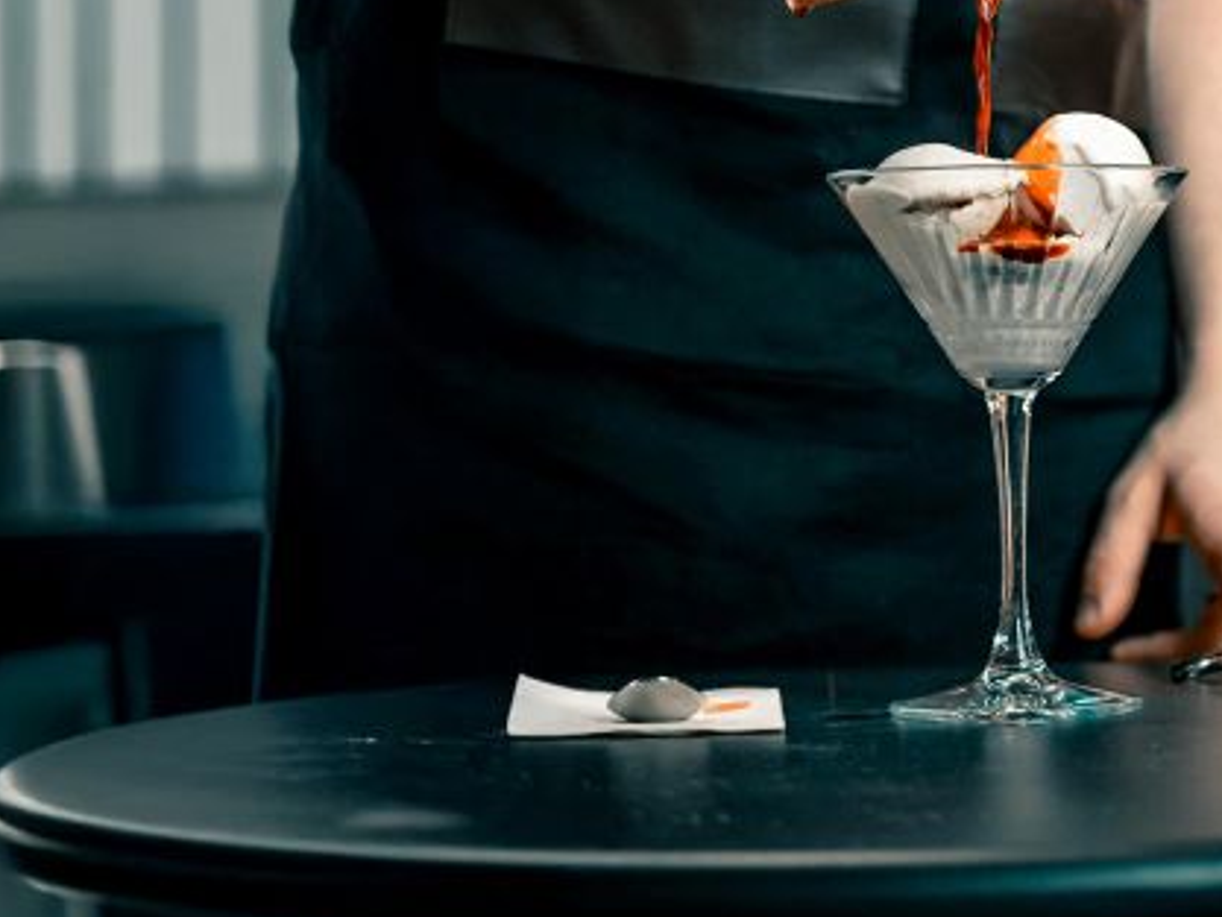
Question: Which object is bigger overall: the martini glass or the glass foot?
Answer: the martini glass

